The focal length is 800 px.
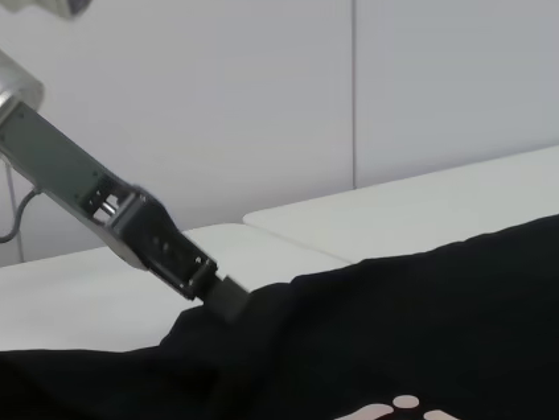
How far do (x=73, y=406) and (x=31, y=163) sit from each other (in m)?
0.135

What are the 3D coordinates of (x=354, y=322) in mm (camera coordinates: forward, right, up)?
(544, 51, -77)

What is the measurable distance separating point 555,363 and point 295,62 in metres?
0.507

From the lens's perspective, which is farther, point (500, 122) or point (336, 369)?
point (500, 122)

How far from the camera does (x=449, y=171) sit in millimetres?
1020

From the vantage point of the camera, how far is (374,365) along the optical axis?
0.479 metres

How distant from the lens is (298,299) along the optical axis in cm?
58.3

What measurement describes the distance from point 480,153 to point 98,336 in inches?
26.05

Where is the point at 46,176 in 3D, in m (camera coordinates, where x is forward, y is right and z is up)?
(0.399, -0.117, 0.017)

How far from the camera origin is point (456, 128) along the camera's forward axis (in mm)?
1031

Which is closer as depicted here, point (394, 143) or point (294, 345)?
point (294, 345)

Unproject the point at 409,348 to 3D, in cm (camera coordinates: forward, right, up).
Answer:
(50.1, 8.1, -8.6)

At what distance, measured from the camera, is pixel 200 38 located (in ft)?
2.714

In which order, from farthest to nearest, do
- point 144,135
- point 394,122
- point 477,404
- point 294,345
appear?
point 394,122
point 144,135
point 294,345
point 477,404

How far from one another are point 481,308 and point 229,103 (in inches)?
15.75

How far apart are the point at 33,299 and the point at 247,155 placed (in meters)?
0.332

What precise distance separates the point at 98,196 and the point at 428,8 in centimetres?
66.4

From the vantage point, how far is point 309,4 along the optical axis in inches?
34.76

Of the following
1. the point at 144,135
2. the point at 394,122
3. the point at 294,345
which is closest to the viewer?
the point at 294,345

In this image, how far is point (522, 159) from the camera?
1.062m

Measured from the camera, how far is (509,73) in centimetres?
105.2

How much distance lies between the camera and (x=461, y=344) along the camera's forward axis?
50.6 centimetres

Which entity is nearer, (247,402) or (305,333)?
(247,402)
